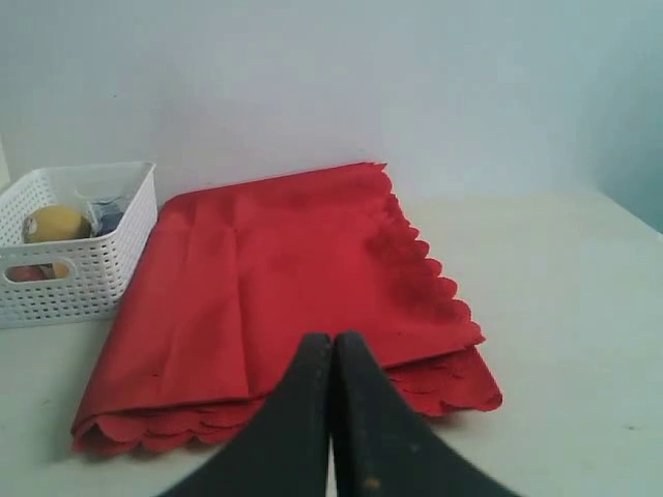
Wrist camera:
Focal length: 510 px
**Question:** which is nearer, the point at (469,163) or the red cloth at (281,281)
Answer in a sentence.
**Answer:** The red cloth at (281,281) is closer to the camera.

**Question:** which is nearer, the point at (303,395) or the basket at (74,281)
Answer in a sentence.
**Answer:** The point at (303,395) is closer to the camera.

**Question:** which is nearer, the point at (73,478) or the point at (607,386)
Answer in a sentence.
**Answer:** The point at (73,478) is closer to the camera.

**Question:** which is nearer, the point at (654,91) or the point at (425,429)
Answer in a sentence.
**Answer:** The point at (425,429) is closer to the camera.

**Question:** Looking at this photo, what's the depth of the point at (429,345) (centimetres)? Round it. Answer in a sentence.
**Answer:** Its depth is about 40 cm.

